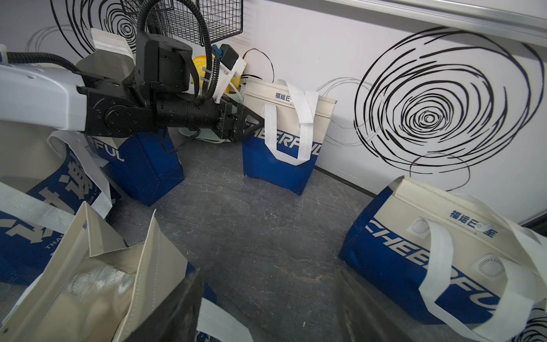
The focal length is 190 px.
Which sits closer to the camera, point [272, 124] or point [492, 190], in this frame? point [272, 124]
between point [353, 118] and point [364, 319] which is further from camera point [353, 118]
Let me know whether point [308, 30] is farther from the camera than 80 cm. No
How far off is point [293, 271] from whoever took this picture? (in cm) 42.4
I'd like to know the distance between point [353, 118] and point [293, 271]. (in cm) 41.0
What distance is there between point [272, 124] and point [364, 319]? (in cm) 35.4
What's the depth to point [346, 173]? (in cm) 64.4
